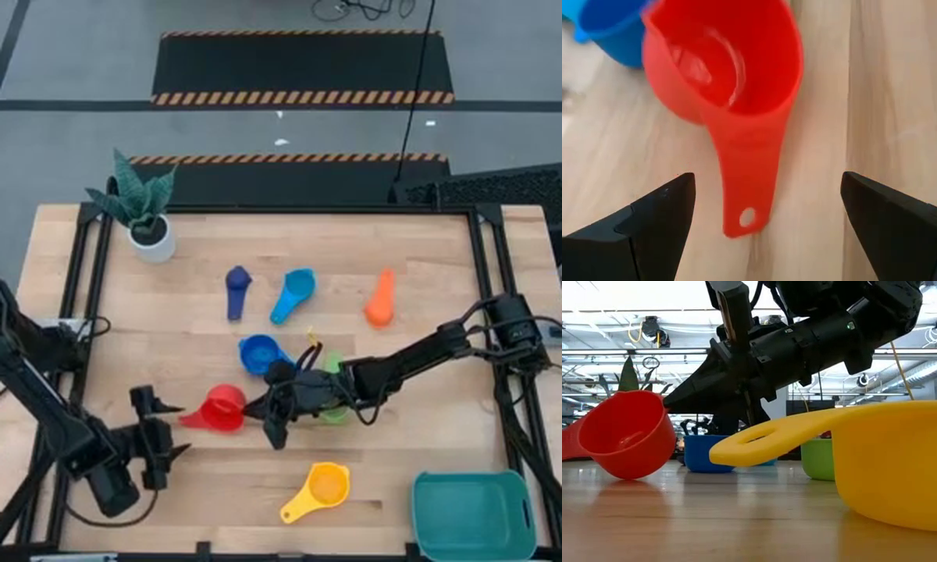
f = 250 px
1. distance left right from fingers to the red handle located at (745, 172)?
0.9 cm left or so.
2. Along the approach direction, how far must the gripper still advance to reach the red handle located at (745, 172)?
Roughly 2.1 cm ahead of the tips.
